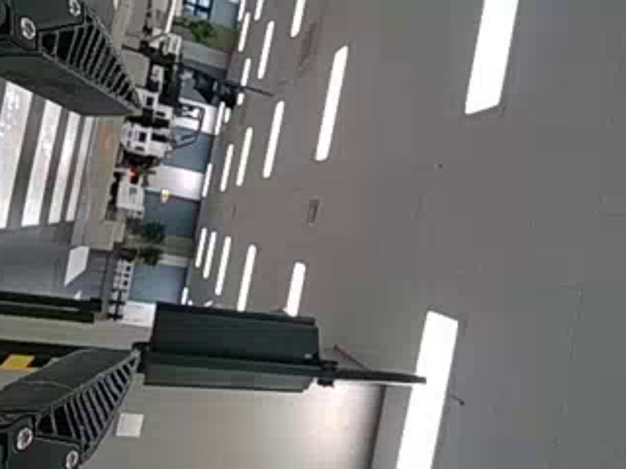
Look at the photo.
how far the dark panel at (231,346) from the spot at (548,327)
Use a full sentence. It may not be in the frame, in which case answer unknown.
The 3D distance between the dark panel at (231,346) and the spot at (548,327) comes to 4.3ft.
Is the spot at (2,86) more in the foreground than the spot at (525,321)? True or false?
False.
How far is the spot at (439,137) away from the spot at (589,372)? Use a full sentence.
The distance of the spot at (439,137) from the spot at (589,372) is about 5.2ft.
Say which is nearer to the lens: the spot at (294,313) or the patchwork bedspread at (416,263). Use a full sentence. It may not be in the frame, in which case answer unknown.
unknown
